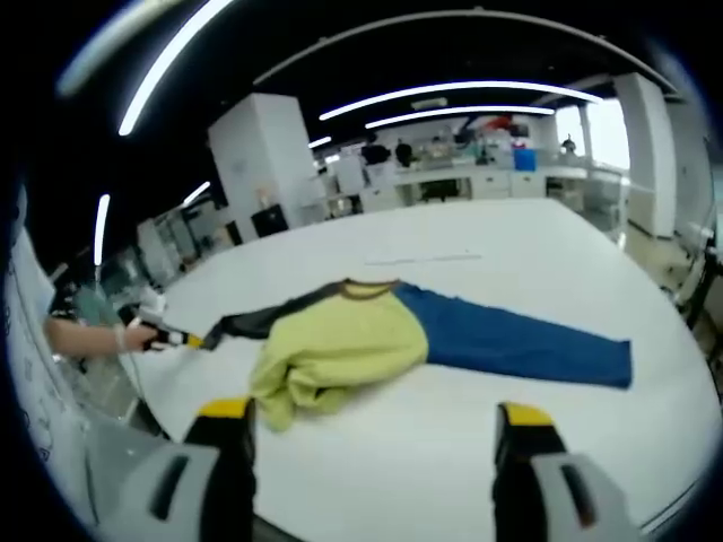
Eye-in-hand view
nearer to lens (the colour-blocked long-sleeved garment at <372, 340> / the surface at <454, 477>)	The surface at <454, 477>.
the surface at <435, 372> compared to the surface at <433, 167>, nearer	The surface at <435, 372>.
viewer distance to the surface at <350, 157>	2241 mm.
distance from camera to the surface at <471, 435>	196 mm.
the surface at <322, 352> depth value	293 mm.
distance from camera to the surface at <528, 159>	1804 mm.
